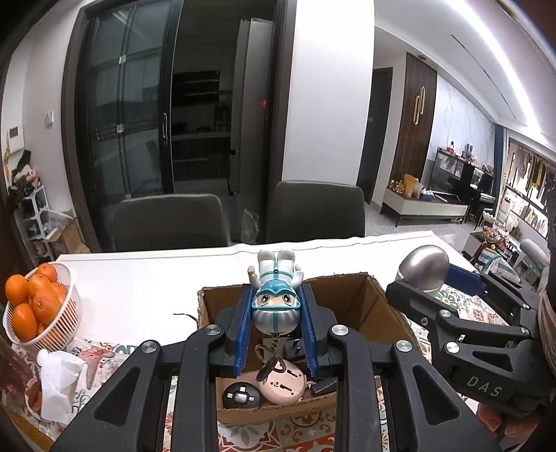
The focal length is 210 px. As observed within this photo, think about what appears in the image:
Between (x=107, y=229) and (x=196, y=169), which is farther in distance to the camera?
(x=196, y=169)

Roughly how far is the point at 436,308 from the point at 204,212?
0.58 metres

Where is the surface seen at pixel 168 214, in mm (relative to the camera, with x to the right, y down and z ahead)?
(-308, -63, 559)

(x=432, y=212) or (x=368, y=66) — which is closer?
(x=368, y=66)

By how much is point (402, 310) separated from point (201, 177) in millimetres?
3253

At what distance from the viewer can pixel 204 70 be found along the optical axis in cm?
223.9

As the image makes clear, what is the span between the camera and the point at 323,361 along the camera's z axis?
6.5 cm

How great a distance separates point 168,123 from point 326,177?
111.4cm

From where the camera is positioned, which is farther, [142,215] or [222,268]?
[142,215]

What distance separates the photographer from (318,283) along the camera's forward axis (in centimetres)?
26.8

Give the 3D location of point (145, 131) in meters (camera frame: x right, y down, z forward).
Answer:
(-0.822, -0.664, 1.050)

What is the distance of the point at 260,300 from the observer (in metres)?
0.10

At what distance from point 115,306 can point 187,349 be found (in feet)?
1.41

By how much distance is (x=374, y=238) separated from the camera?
658 millimetres

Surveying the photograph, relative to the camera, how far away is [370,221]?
245.3 centimetres

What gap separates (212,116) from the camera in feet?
8.79

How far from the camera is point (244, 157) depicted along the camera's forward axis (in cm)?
143.4

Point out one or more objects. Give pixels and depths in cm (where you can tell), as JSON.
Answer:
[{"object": "open cardboard box", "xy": [382, 306], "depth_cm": 24.9}, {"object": "white tissue", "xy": [56, 382]}, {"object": "small white-and-teal figurine keychain", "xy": [276, 299], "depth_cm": 10.0}]
